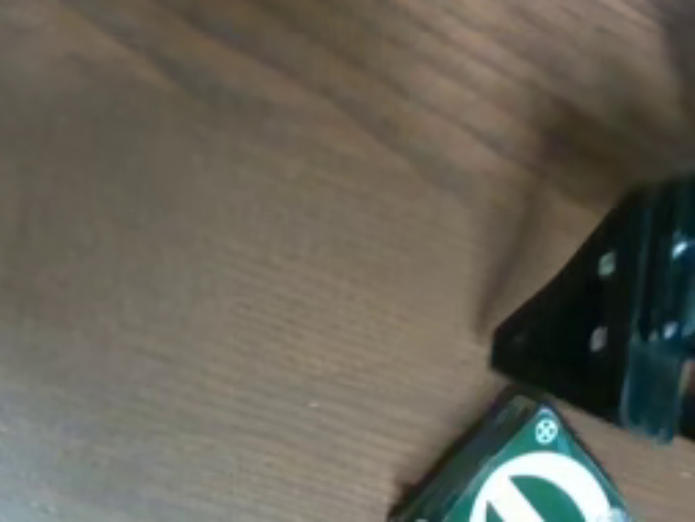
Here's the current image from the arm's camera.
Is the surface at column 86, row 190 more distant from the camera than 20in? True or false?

false

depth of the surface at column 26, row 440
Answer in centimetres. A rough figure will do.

25

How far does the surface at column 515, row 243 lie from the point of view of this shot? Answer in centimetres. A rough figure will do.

32

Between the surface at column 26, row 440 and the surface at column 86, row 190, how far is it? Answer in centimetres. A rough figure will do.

8

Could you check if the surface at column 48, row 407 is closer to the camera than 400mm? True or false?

true

